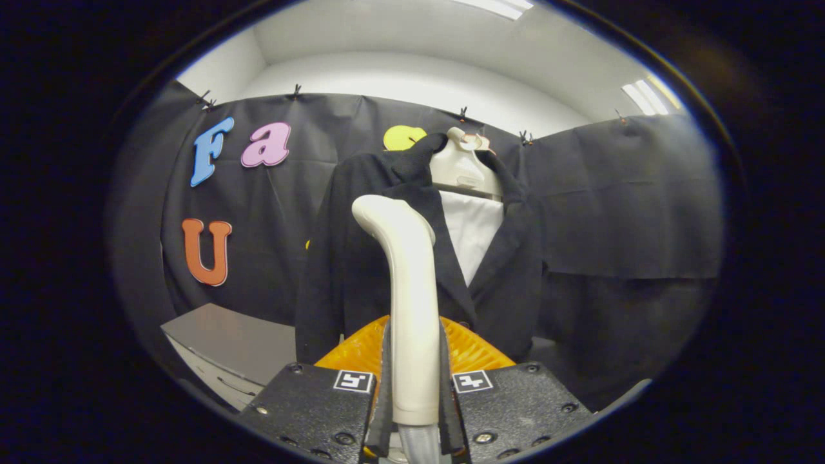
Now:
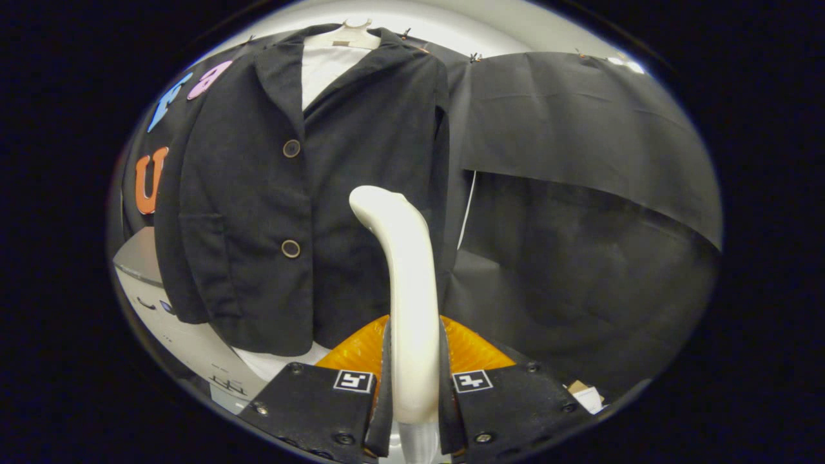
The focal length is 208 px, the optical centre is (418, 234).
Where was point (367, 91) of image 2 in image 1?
[511, 264]
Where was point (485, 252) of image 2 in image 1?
[546, 334]
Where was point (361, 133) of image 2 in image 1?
[510, 304]
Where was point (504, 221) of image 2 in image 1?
[564, 308]
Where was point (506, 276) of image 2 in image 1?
[561, 349]
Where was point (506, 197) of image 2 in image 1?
[566, 288]
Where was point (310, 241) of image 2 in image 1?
hidden
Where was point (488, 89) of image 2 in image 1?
[546, 183]
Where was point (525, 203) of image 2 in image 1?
[581, 292]
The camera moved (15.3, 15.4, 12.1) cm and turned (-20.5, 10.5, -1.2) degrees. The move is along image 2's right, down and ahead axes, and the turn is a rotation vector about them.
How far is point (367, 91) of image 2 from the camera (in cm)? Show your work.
Match in image 1: (511, 264)
Lens distortion: too large to triangulate
Depth by eye ≈ 19.8 cm
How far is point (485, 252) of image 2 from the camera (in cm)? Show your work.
Match in image 1: (546, 334)
Lens distortion: too large to triangulate
Depth by eye ≈ 82.5 cm
